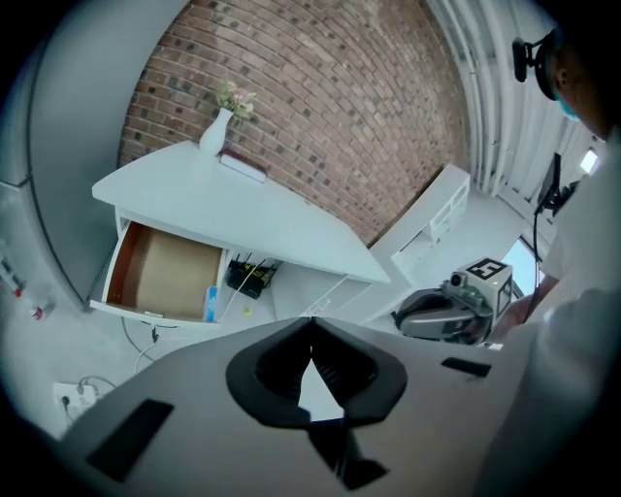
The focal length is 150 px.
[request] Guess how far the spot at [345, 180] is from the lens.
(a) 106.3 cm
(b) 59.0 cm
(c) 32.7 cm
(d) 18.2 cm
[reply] a
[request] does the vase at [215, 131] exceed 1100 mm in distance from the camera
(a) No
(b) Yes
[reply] a
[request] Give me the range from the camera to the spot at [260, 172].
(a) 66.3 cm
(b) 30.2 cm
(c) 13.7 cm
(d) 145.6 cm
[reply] a
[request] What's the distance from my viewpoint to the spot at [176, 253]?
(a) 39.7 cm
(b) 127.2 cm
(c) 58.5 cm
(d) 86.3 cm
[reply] a
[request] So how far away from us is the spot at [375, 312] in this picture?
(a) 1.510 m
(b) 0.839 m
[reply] a
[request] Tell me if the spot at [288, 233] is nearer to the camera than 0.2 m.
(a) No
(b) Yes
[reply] a
